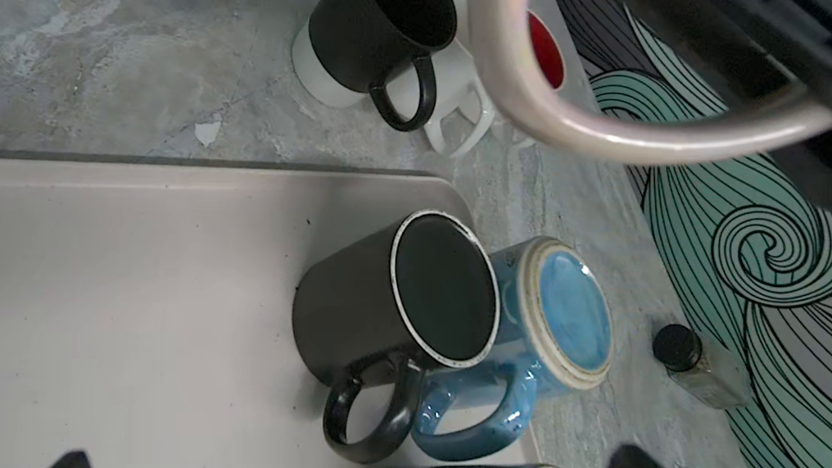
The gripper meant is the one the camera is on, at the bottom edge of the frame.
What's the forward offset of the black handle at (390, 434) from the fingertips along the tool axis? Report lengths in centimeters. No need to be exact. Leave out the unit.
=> 12
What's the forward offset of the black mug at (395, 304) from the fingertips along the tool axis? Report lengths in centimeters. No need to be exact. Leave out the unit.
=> 15
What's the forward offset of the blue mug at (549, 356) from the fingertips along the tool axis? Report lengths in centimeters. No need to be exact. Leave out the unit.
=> 16
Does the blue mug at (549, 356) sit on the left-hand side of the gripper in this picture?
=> no
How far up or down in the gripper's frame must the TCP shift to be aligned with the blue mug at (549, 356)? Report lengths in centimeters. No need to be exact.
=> down 14
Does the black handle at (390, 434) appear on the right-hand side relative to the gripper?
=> yes
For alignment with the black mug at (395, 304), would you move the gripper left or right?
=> right
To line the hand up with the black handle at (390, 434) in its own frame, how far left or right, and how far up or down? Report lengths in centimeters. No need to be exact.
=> right 2, then down 15
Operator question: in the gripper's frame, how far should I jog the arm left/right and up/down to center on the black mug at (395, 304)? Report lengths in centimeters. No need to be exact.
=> right 2, then down 10
